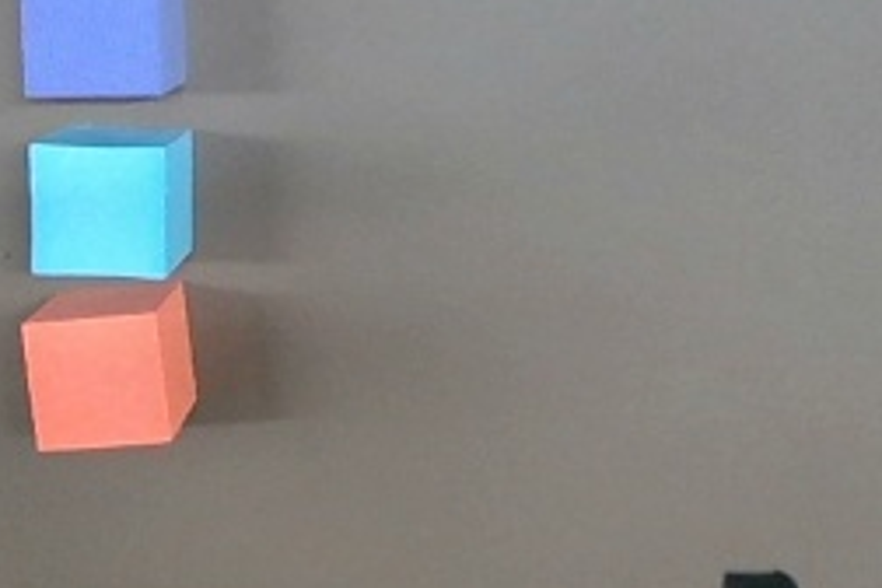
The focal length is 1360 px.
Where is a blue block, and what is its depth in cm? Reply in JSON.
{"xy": [113, 190], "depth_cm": 59.0}
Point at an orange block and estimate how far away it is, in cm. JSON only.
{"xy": [106, 348], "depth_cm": 60.5}
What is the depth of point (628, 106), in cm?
63.8
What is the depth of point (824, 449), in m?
0.657
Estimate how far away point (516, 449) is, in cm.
66.3
